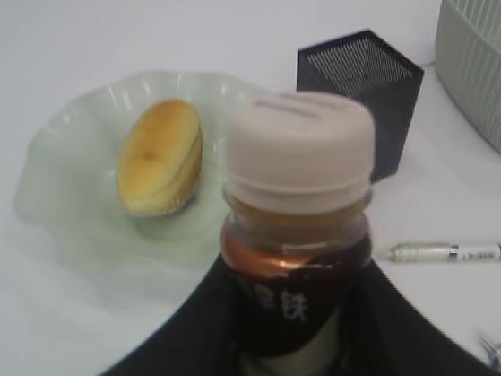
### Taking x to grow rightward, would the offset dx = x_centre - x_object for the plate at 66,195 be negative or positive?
positive

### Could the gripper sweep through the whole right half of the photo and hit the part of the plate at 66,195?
no

